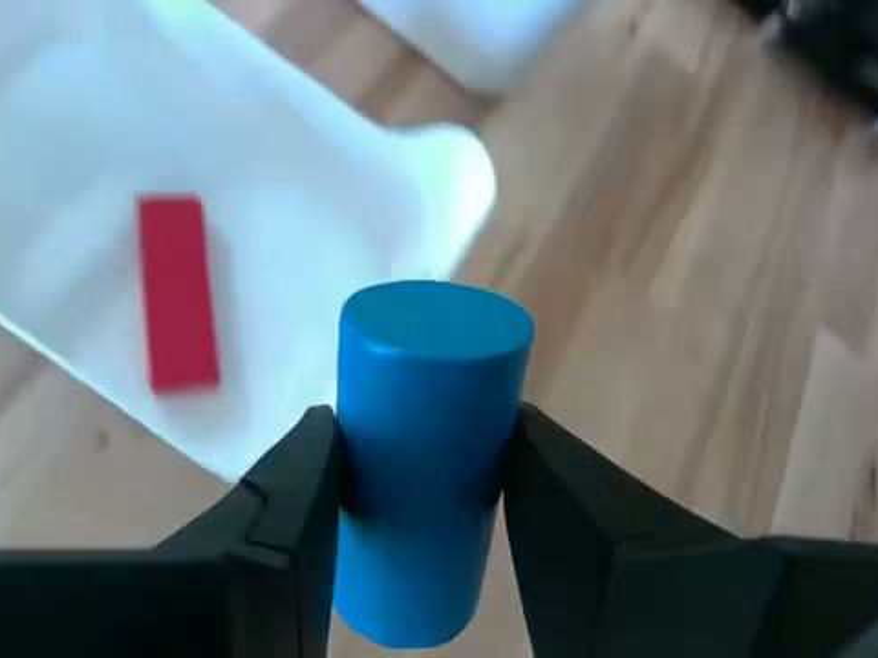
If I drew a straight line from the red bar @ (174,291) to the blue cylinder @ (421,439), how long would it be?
15.7 centimetres
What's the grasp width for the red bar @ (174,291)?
2.4 centimetres
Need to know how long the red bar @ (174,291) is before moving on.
7.8 centimetres
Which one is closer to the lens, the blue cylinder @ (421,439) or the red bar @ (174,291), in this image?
the blue cylinder
